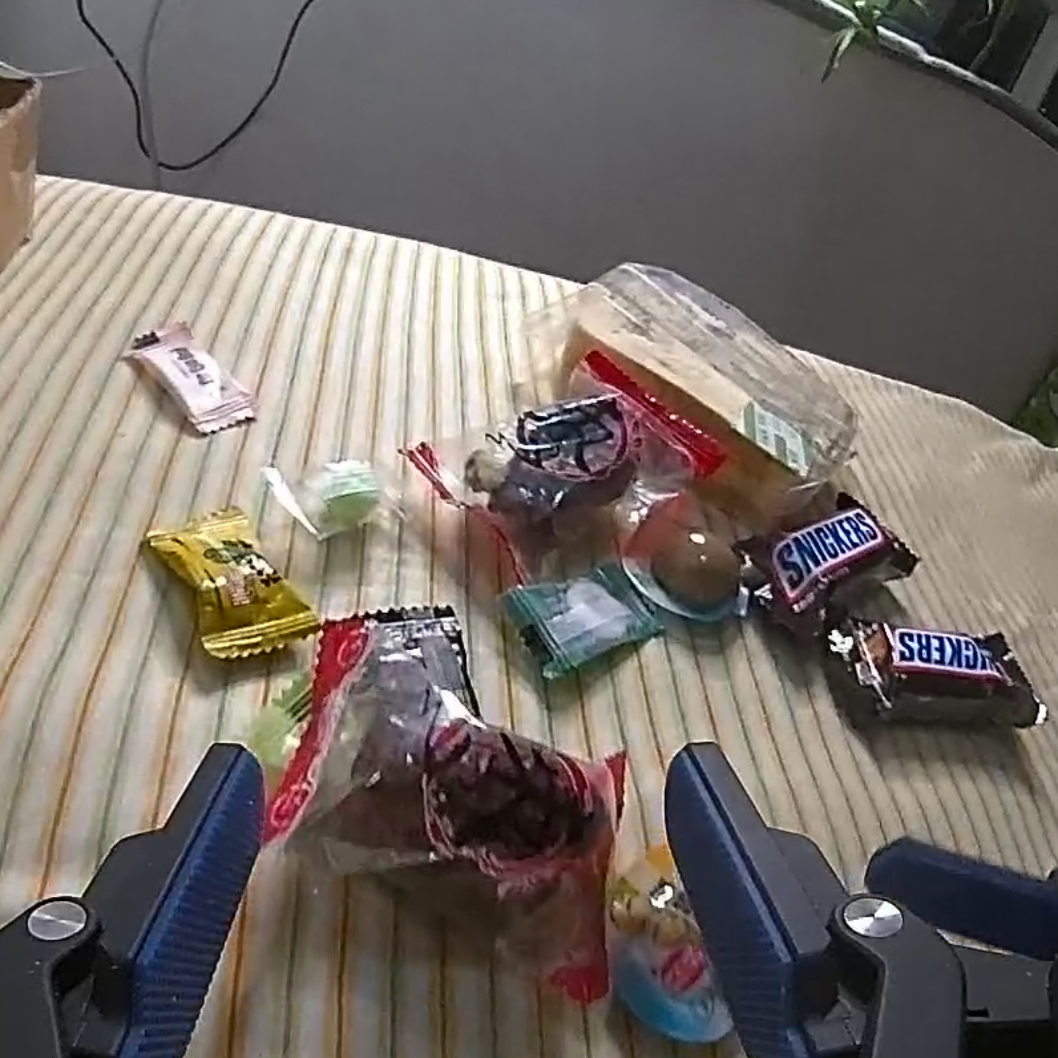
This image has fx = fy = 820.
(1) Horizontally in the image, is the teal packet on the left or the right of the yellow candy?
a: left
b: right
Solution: b
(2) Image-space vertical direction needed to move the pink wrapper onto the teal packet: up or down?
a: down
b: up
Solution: a
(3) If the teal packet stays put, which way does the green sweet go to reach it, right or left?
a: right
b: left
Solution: a
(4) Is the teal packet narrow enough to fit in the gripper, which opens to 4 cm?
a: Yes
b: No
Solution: a
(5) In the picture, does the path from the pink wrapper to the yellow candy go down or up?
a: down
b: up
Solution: a
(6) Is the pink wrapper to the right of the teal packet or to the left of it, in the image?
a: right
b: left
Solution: b
